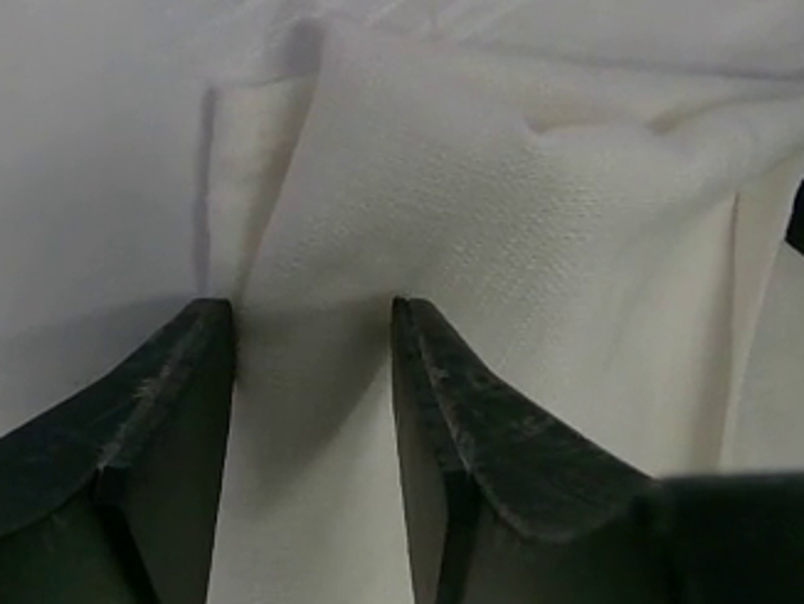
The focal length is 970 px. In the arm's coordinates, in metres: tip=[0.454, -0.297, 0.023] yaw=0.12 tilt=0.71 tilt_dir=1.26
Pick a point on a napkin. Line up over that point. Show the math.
Napkin: pixel (514, 193)
Where the gripper would land: (304, 305)
Offset right in the picture ≈ 0.031 m
Offset up in the picture ≈ 0.017 m
Picture right, in the arm's axes = (cos(yaw), sin(yaw)) = (cos(0.12), sin(0.12)) = (0.993, 0.120)
Picture up, in the arm's axes = (-sin(yaw), cos(yaw)) = (-0.120, 0.993)
Move = offset right × picture right + offset up × picture up = 0.031 × (0.993, 0.120) + 0.017 × (-0.120, 0.993) = (0.029, 0.021) m
Goal = tip + move = (0.454, -0.297) + (0.029, 0.021) = (0.483, -0.276) m
Length of the move = √(0.029² + 0.021²) = 0.036 m
Lined up before the move (within 0.02 m)? 0.036 ≥ 0.02, so no
